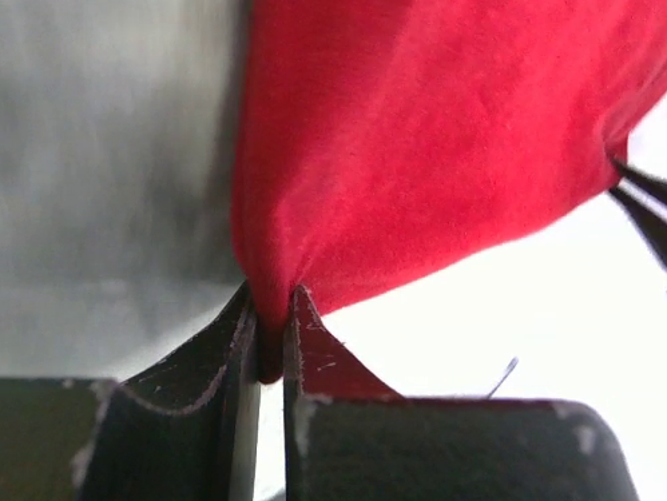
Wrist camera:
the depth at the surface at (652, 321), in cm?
~59.5 centimetres
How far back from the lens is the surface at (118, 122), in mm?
~92 millimetres
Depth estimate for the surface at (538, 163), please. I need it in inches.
~8.9 inches
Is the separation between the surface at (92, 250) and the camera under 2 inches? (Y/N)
N
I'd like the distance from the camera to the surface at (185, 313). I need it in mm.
~143 millimetres
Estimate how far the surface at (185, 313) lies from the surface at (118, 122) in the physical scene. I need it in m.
~0.065 metres
